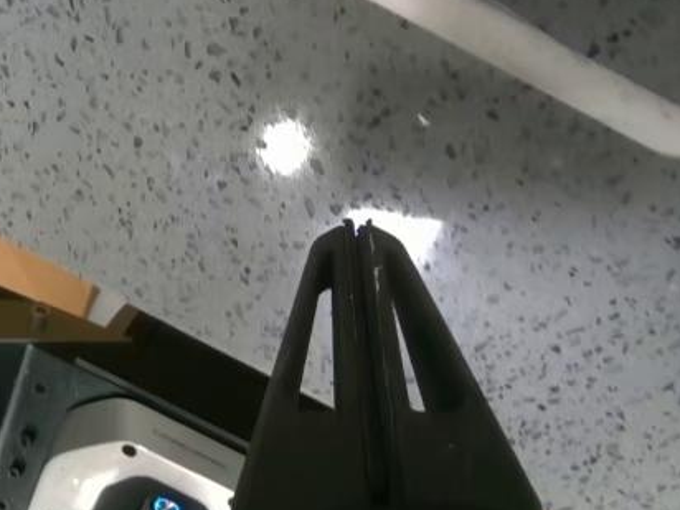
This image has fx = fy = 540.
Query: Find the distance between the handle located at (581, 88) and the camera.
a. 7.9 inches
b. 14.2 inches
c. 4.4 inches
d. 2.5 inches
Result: c
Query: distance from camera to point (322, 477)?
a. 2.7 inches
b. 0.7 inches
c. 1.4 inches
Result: a
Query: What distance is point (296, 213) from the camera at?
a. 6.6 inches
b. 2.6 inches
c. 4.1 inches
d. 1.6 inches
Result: a
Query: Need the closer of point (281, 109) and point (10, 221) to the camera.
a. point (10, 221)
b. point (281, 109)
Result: b
